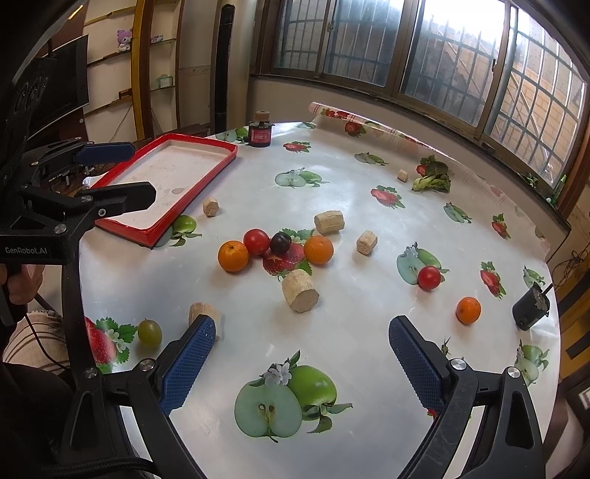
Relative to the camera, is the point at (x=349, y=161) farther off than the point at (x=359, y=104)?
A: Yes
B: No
B
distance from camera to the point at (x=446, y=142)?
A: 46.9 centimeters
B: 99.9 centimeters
B
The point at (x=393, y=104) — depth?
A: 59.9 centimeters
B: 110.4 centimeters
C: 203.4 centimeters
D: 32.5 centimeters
B
